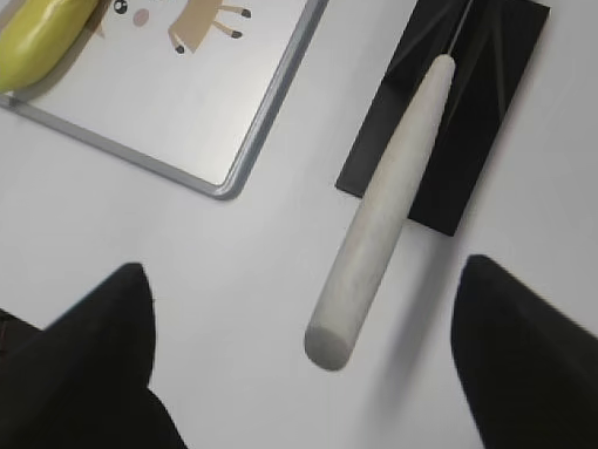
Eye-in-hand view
the handle at (x=364, y=256) width: 18 millimetres
the handle at (x=364, y=256) span: 131 millimetres
the handle at (x=364, y=256) camera depth: 212 millimetres
